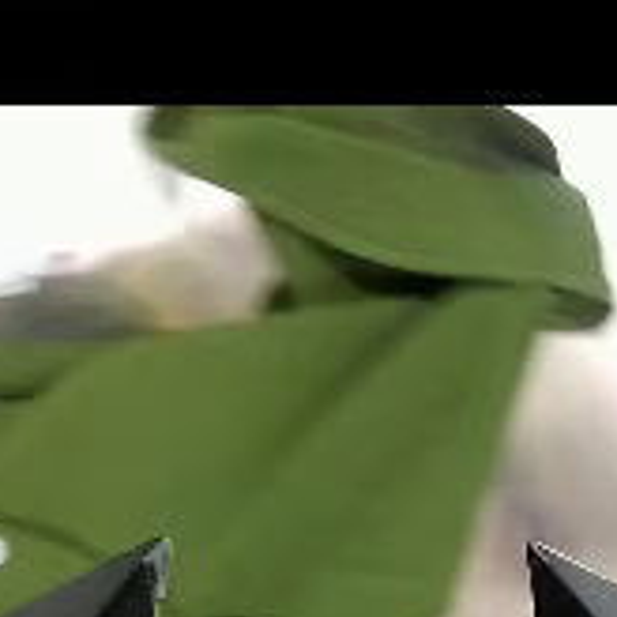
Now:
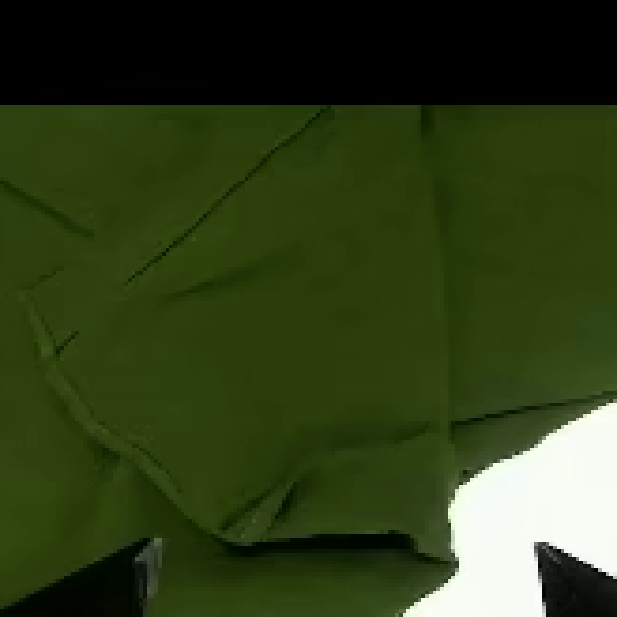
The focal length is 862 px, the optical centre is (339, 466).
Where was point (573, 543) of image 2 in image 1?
out of view
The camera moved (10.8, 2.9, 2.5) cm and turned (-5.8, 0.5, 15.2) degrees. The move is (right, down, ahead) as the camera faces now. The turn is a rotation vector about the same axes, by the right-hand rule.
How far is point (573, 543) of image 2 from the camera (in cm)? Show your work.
Same point in image 1: out of view, so can't triangulate
Estimated depth ≈ 32.2 cm
